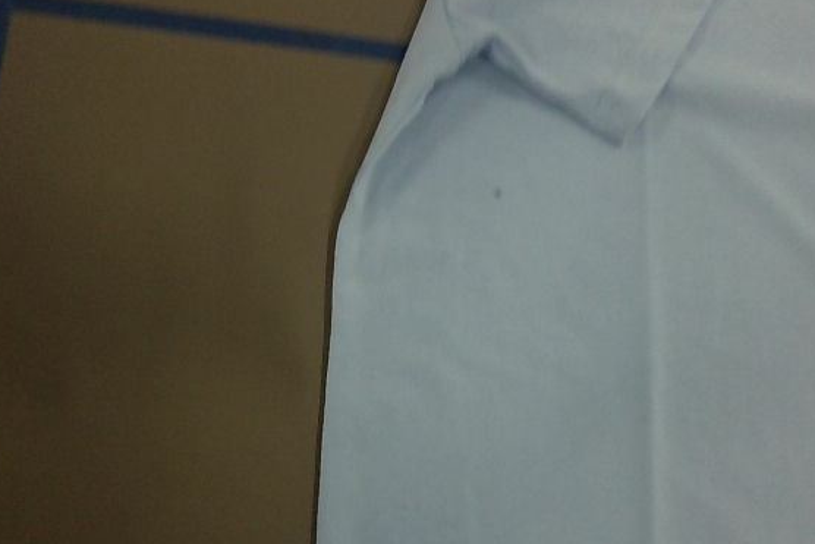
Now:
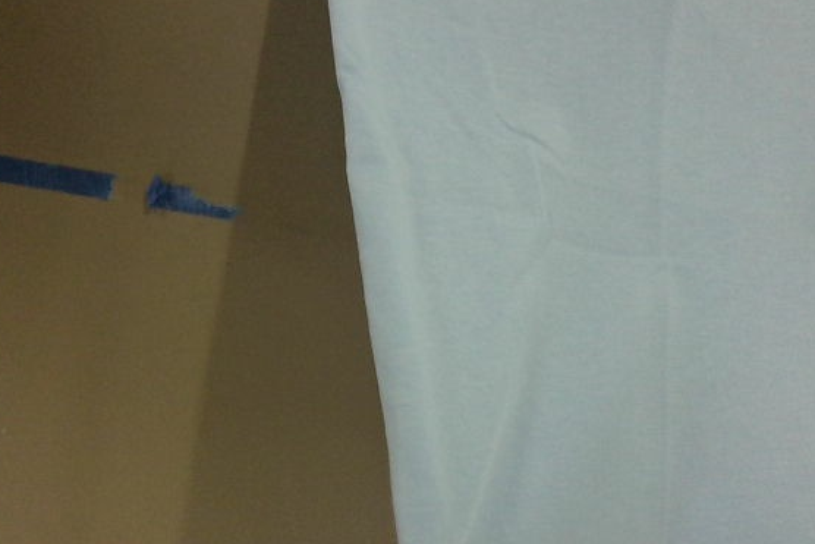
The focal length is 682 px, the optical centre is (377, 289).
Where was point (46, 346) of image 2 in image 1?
out of view
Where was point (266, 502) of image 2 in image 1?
out of view
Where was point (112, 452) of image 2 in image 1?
out of view
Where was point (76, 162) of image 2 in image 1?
out of view
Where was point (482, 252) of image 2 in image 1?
out of view
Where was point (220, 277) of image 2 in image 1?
out of view
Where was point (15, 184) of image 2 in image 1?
out of view
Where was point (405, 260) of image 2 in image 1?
out of view
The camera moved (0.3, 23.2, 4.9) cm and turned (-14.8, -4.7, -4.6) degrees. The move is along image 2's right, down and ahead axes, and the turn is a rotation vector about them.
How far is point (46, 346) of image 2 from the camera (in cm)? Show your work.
Same point in image 1: out of view, so can't triangulate
Depth ≈ 26.6 cm
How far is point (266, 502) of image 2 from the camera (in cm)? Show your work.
Same point in image 1: out of view, so can't triangulate
Depth ≈ 27.9 cm
